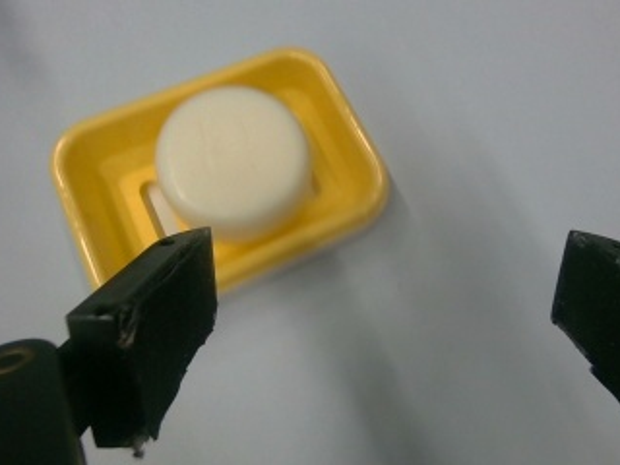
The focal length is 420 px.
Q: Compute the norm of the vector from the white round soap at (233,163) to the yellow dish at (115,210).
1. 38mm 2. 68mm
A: 2. 68mm
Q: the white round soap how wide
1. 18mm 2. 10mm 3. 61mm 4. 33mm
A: 3. 61mm
